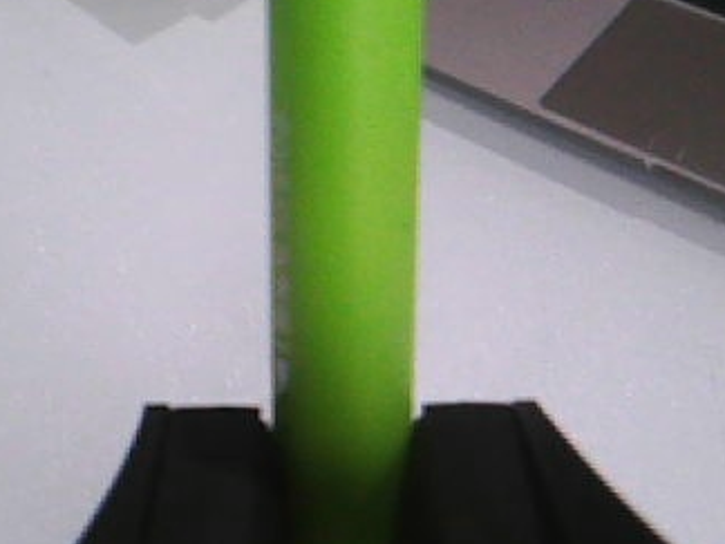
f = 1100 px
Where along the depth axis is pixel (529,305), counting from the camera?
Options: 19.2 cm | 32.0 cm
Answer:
32.0 cm
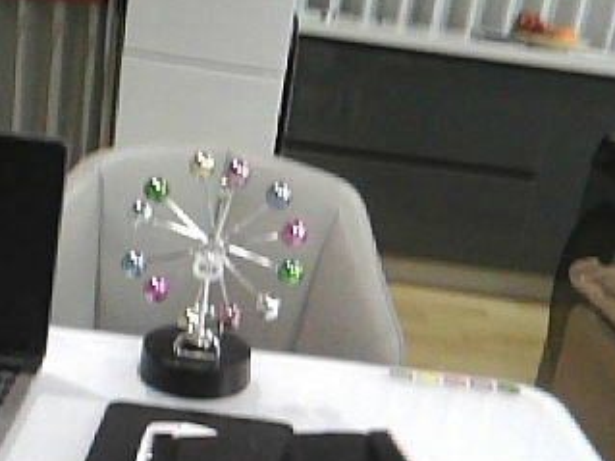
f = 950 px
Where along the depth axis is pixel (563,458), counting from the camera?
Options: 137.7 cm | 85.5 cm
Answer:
85.5 cm
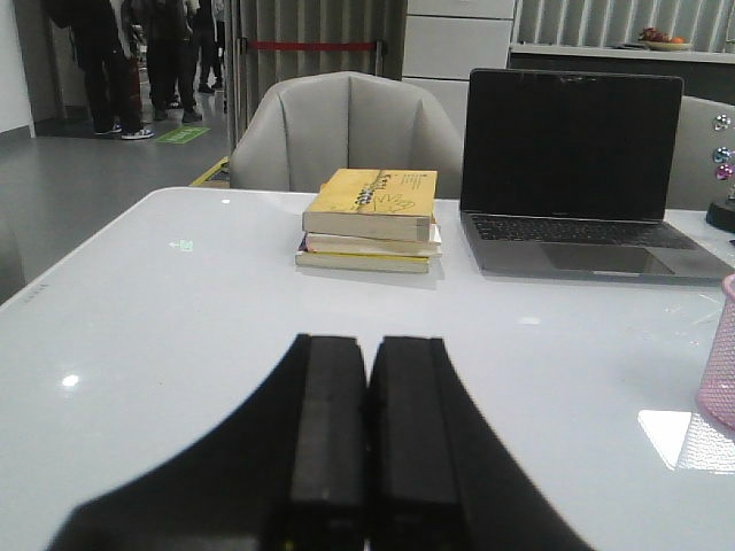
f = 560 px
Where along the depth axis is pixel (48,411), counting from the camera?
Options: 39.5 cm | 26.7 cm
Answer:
39.5 cm
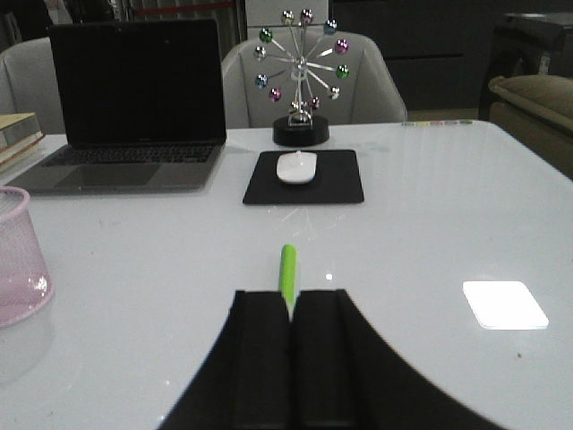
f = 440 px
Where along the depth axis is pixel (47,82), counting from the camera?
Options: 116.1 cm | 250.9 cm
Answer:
116.1 cm
